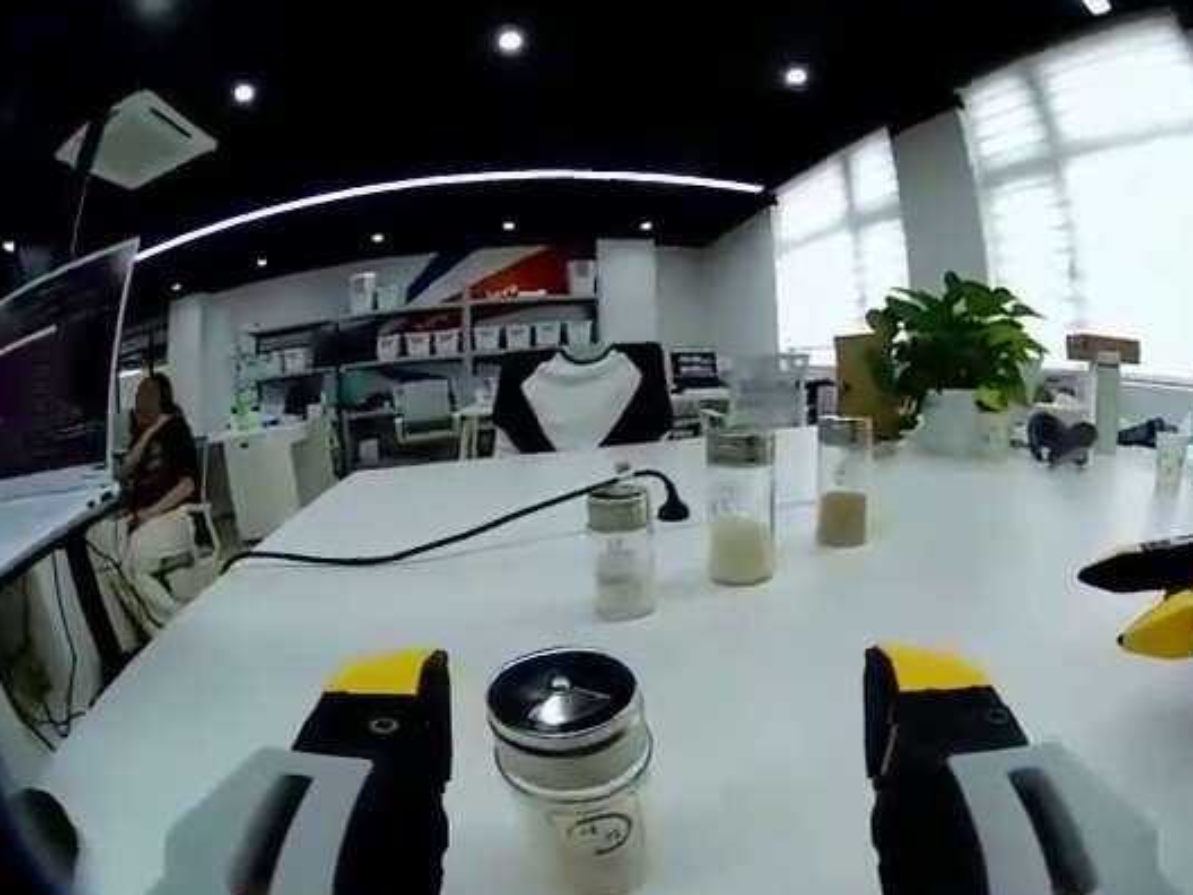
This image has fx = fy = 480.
To turn away from the potted plant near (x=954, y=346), should the wrist camera pan right or left?
[a] right
[b] left
Answer: [b]
To hold on to the potted plant with a single half-width crop, which side should I cut away, right or left?
[a] right
[b] left
Answer: [b]
Which fits the blank to make this true, closer to or farther from: 'the metal lid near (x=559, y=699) is ___ the camera than the seasoning bottle near (x=739, y=450)'?
[a] closer to
[b] farther from
Answer: [a]
Someone named the side of the metal lid that the seasoning bottle near (x=739, y=450) is on and got it wrong. Which side did they name, right or left?
[a] left
[b] right
Answer: [a]
If you crop this photo from the top edge downward, is the metal lid the last of the two to be cut away, compared with the seasoning bottle near (x=739, y=450)?
[a] no
[b] yes
Answer: [b]
If the camera faces along -z, as in OpenGL, which would have the smaller z coordinate, the potted plant or the metal lid?
[a] the metal lid
[b] the potted plant
Answer: [b]
